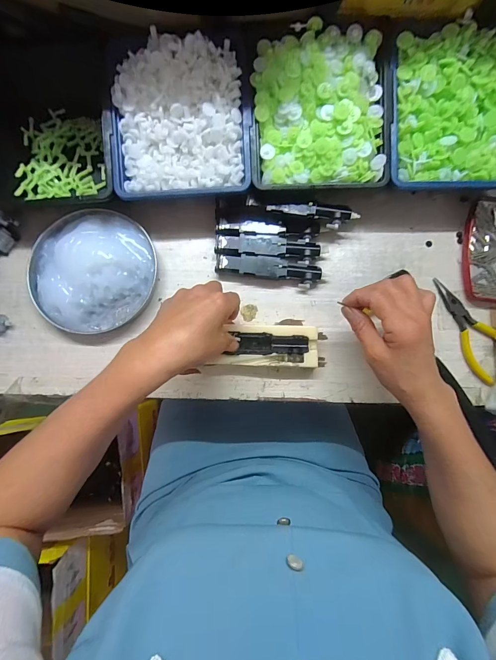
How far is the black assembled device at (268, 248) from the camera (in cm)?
37.5
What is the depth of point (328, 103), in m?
0.318
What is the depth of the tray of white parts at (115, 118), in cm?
35.1
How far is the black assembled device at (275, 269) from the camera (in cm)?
37.2
